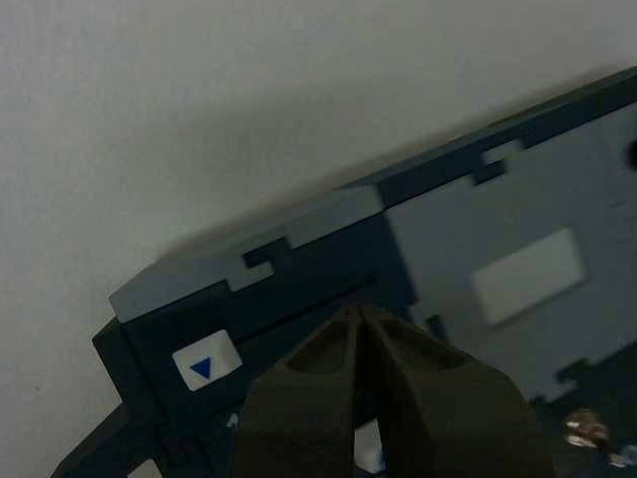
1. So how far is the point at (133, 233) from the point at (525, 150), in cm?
19.1 centimetres
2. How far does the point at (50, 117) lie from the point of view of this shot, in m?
It's roughly 0.222 metres from the lens.
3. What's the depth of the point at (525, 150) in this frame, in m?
Looks like 0.175 metres.
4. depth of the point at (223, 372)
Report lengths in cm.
About 15.6 centimetres.
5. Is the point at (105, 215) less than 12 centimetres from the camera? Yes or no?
No.
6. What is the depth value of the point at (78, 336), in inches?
The camera is 9.0 inches from the point at (78, 336).
